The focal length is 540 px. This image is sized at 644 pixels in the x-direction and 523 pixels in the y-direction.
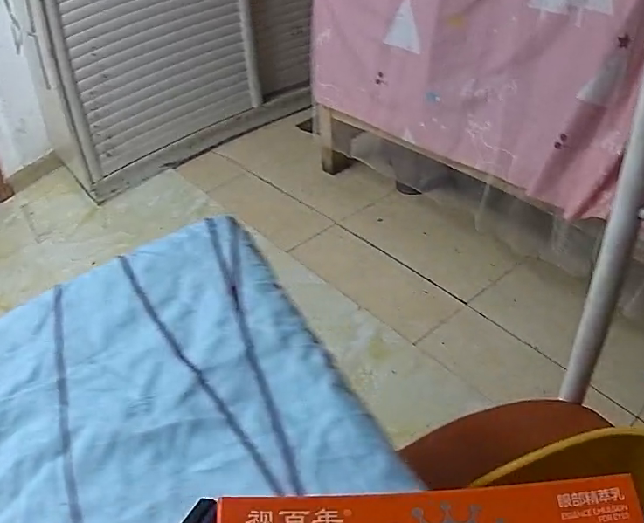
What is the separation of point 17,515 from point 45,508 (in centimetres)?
1.5

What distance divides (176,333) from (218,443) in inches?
2.63

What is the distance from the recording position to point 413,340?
121.5 centimetres

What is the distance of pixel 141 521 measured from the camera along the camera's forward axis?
173mm

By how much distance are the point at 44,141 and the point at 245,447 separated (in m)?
2.491

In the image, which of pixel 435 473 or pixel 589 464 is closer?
pixel 589 464

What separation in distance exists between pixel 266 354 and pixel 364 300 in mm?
1121

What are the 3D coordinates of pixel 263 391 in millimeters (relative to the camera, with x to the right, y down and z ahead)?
(-25, 52, 213)

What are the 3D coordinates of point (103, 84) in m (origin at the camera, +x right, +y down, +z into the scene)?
(-0.788, -0.642, 1.725)

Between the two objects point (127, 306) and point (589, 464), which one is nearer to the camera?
point (127, 306)

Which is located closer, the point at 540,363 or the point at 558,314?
the point at 540,363

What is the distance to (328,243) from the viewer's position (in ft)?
5.069

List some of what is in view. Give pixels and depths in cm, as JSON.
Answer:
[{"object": "blue-clothed table", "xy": [24, 426], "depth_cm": 21.2}]

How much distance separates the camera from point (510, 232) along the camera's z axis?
4.217ft

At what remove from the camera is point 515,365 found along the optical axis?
3.686ft

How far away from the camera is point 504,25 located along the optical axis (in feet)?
3.662

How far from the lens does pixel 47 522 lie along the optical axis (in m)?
0.176

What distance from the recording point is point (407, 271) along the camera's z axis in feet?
4.618
